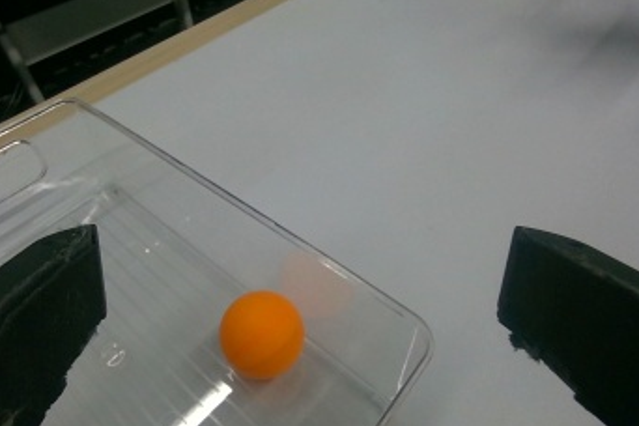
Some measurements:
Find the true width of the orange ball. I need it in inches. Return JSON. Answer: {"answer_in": 1.5}
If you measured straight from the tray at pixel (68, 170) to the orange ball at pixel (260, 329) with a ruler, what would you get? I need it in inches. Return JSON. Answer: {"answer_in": 9.4}
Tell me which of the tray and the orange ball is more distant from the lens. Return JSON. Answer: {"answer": "tray"}
